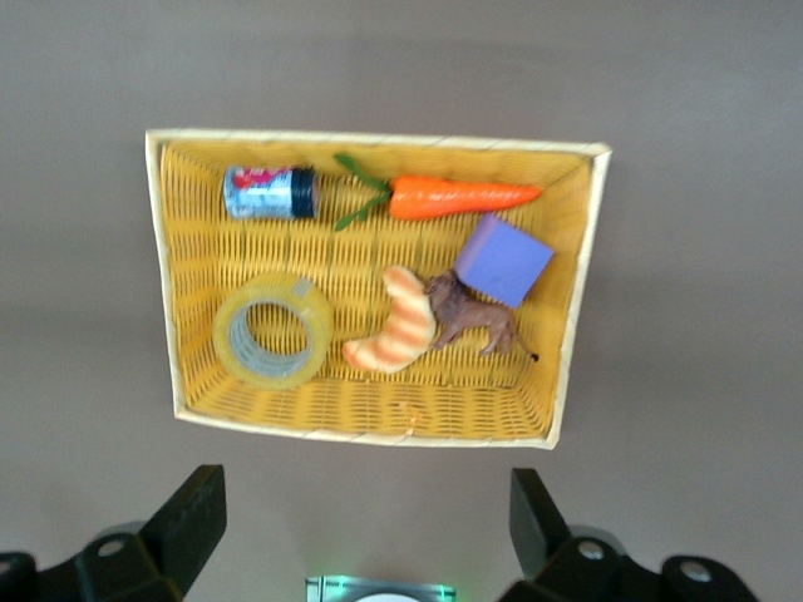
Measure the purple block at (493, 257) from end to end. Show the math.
True size ≈ 7.2 cm
Endpoints: (467, 241), (533, 282)
Size in pixels = sqrt((533 - 467)^2 + (282 - 241)^2) = 78 px
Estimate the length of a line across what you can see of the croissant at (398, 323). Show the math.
True size ≈ 10.2 cm
Endpoints: (373, 370), (421, 282)
Size in pixels = sqrt((421 - 373)^2 + (370 - 282)^2) = 100 px
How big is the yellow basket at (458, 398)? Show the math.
True size ≈ 38.2 cm
Endpoints: (162, 282), (581, 296)
Size in pixels = sqrt((581 - 162)^2 + (296 - 282)^2) = 419 px
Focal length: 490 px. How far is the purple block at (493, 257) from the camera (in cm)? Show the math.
Depth = focal length * true size / size in pixels = 490 * 7.2 / 78 = 45.2 cm
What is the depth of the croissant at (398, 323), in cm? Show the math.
Depth = focal length * true size / size in pixels = 490 * 10.2 / 100 = 50.0 cm
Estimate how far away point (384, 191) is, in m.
0.463
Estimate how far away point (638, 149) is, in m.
0.460
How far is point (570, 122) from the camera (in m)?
0.455
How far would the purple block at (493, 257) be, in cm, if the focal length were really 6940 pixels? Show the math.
Depth = focal length * true size / size in pixels = 6940 * 7.2 / 78 = 640.6 cm
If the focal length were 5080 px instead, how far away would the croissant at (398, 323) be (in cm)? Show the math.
Depth = focal length * true size / size in pixels = 5080 * 10.2 / 100 = 518.2 cm
